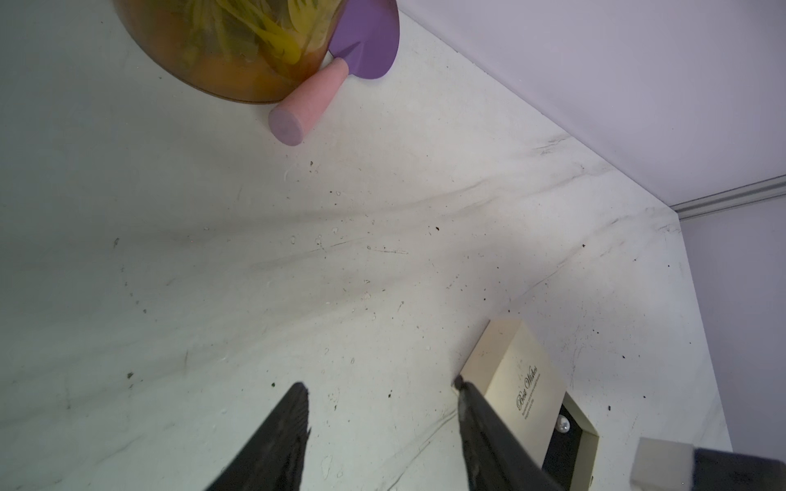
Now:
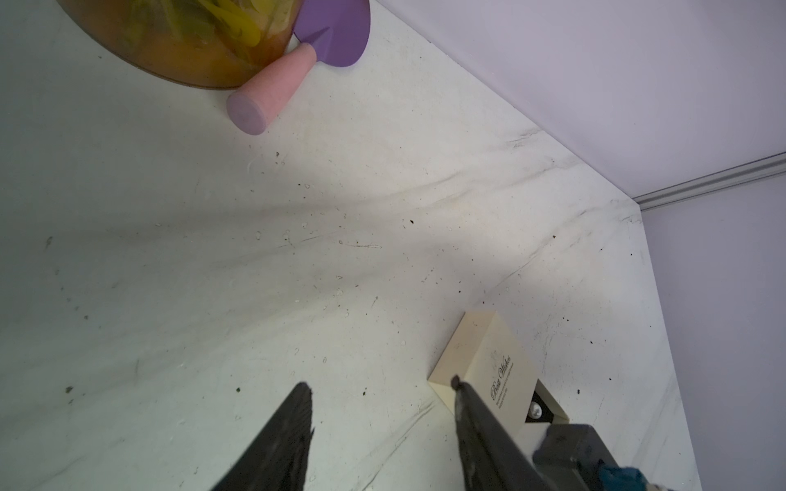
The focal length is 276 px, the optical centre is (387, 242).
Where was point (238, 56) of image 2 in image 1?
[278, 73]
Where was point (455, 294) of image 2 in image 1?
[480, 302]
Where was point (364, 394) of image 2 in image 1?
[389, 396]
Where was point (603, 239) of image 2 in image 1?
[636, 248]
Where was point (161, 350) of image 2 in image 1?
[206, 344]
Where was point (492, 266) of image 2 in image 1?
[518, 274]
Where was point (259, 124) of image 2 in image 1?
[297, 136]
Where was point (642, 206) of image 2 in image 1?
[681, 215]
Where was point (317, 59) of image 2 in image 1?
[349, 72]
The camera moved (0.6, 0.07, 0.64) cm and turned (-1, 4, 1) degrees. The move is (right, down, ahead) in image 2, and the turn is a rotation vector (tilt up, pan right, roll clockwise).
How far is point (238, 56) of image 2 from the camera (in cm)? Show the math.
Match in image 1: (278, 73)
Lens distortion: small, but non-square pixels can throw off triangulation
Depth by eye ≈ 18.5 cm
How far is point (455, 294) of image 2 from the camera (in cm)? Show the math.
Match in image 1: (480, 302)
Lens distortion: small
Without the rotation = (480, 302) rotated by (1, -4, -1) degrees = (460, 294)
Disparity in x = 460 − 455 = 5 px, too small to triangulate
Depth by eye ≈ 27.8 cm
